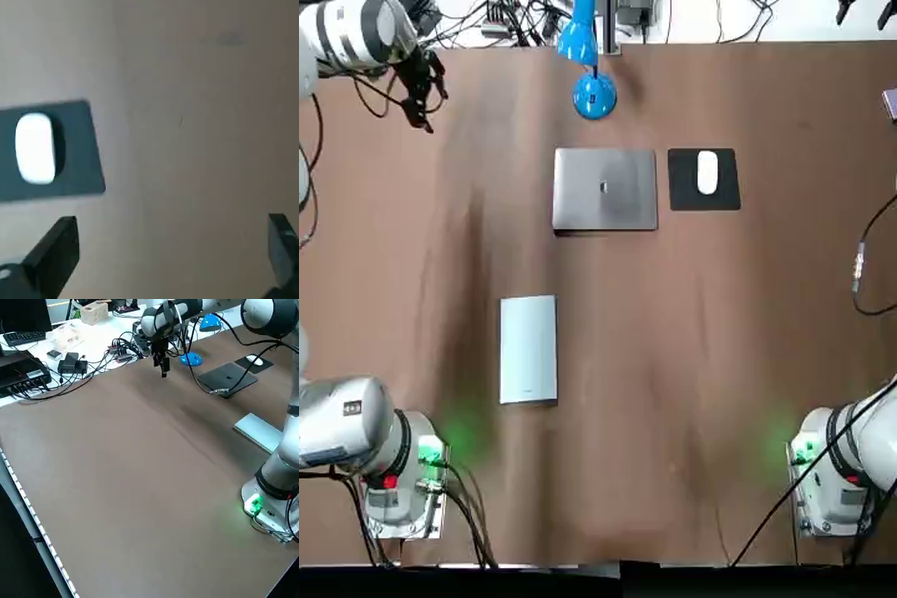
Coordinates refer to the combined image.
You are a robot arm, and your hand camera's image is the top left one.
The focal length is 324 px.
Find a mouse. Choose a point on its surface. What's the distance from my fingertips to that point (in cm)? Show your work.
Where the fingertips would meet: pixel (175, 216), depth: about 15.6 cm
Mouse: pixel (35, 146), depth: about 51.0 cm
Ahead = object depth - fingertip depth = 51.0 - 15.6 = 35.4 cm
Right of the fingertips: about -24.3 cm
Down from the fingertips: about 1.3 cm
Distance = sqrt(ahead^2 + right^2 + down^2) = sqrt(35.4^2 + (-24.3)^2 + 1.3^2) = 43.0 cm
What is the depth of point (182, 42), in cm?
49.3
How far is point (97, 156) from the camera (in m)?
0.529
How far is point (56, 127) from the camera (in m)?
0.524
